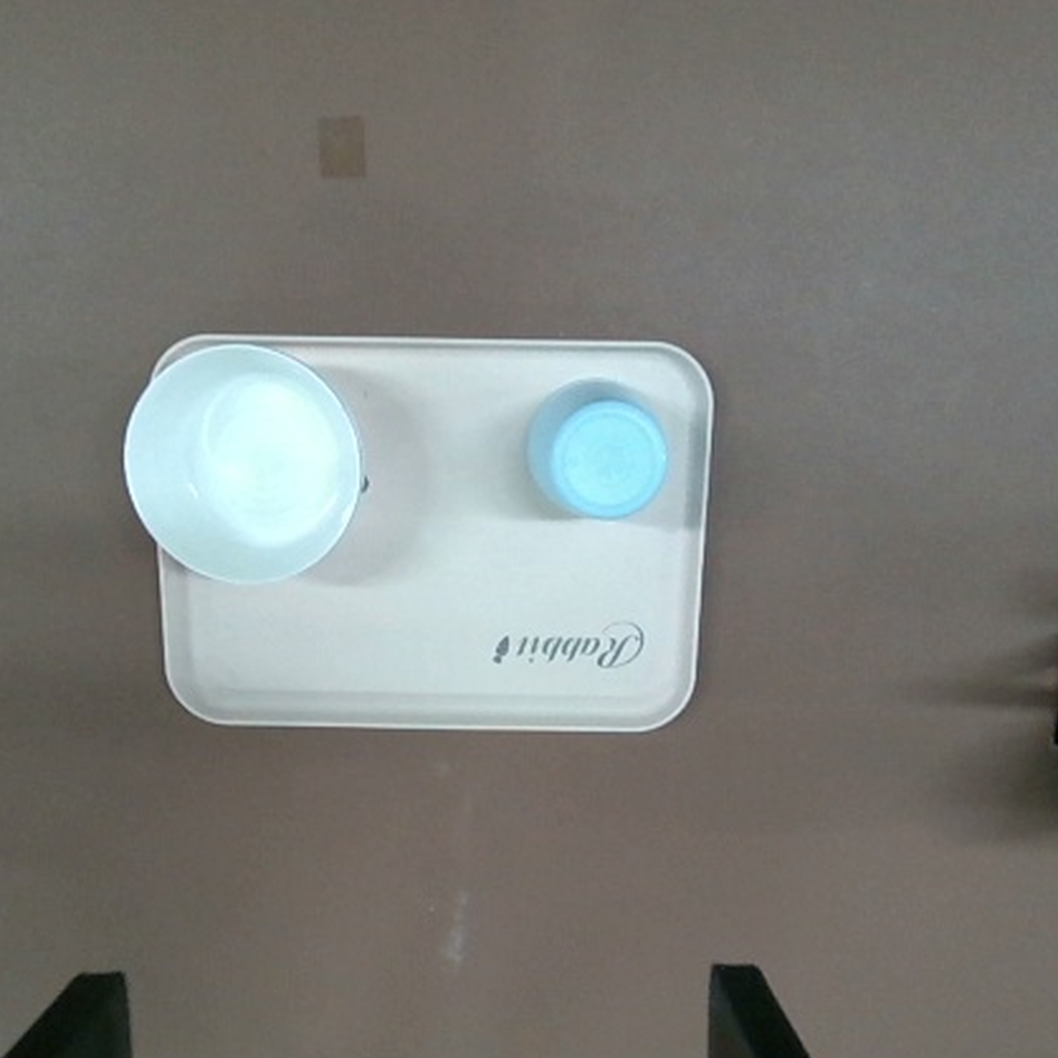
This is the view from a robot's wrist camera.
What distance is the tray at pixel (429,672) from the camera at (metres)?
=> Maybe 0.575 m.
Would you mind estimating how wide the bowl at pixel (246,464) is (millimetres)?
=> 118 mm, roughly.
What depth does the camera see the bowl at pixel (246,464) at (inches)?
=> Approximately 21.0 in.
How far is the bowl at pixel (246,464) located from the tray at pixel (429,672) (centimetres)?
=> Around 15.6 cm.
